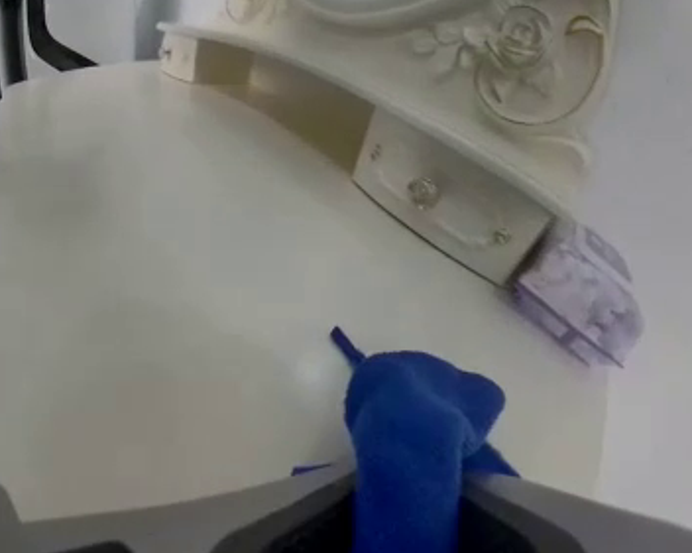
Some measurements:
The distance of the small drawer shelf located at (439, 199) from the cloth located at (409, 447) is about 19.1 cm.
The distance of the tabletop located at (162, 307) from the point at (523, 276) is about 23.0 cm.
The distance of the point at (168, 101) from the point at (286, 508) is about 49.4 cm.
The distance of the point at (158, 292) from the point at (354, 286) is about 11.4 cm.
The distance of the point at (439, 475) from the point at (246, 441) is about 8.0 cm.
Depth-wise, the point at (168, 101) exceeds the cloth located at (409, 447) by 29.8 cm.
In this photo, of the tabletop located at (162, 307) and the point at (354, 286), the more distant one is the point at (354, 286).
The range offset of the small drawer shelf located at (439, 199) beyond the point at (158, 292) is 6.9 cm.
